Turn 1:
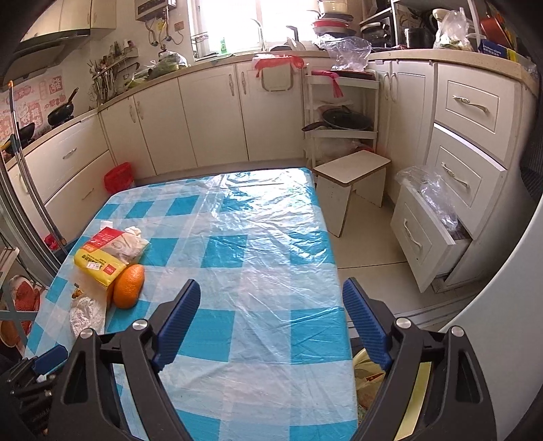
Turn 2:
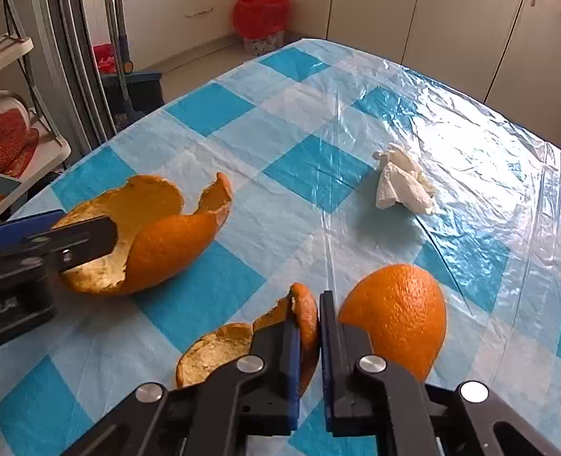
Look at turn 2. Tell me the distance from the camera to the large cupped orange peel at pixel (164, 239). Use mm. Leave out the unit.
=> 136
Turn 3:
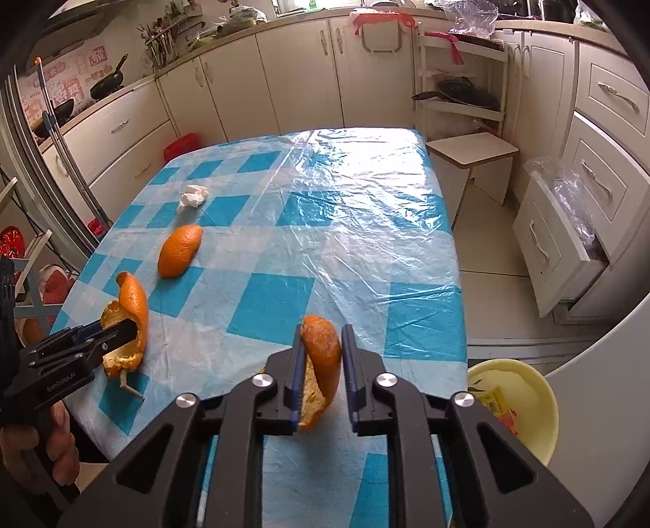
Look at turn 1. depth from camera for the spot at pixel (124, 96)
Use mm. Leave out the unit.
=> 957
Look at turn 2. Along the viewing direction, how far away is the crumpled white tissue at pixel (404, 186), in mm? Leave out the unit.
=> 178
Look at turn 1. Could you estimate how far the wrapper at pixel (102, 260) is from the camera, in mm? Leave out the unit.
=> 212
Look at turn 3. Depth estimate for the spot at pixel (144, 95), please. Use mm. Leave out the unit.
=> 914
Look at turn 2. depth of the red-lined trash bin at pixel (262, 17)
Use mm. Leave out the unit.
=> 1143
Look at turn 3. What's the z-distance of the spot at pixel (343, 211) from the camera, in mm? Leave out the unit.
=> 232
